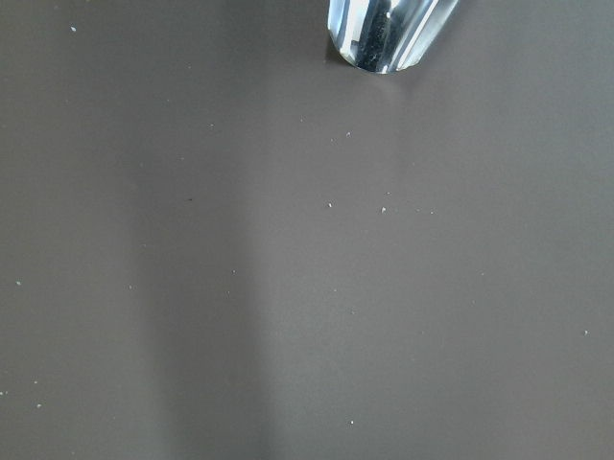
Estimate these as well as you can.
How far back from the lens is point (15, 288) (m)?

0.352 m

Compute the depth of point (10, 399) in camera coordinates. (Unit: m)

0.368 m

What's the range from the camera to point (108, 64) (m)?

0.325 m

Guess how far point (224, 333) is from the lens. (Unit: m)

0.358 m

